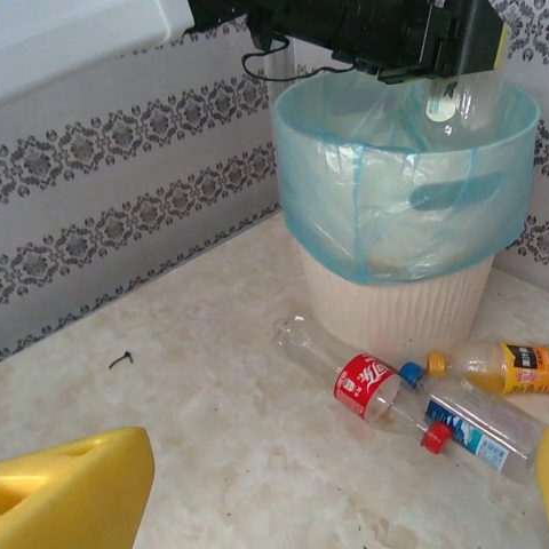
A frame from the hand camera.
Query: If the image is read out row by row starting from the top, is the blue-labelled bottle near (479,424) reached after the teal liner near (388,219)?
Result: yes
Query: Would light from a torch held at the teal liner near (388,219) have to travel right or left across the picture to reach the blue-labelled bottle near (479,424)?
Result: right
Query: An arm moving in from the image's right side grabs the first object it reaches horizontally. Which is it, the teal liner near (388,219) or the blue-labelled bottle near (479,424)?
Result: the blue-labelled bottle
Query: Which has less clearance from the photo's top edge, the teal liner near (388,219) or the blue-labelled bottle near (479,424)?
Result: the teal liner
